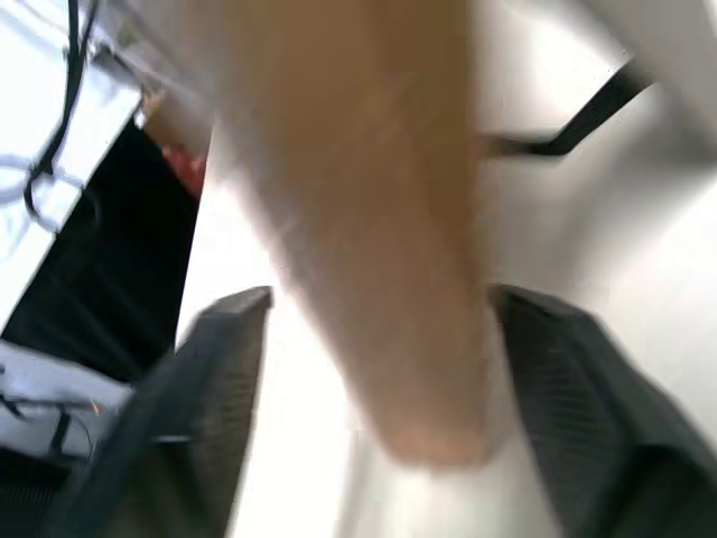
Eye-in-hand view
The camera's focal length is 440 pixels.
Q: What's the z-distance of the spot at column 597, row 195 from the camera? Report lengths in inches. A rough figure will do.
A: 6 in
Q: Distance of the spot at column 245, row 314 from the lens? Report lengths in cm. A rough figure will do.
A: 8 cm
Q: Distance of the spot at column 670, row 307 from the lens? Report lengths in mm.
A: 119 mm
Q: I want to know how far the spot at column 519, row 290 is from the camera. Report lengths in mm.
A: 90 mm
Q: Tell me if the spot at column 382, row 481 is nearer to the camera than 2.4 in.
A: Nope
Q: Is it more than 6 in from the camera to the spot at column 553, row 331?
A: Nope
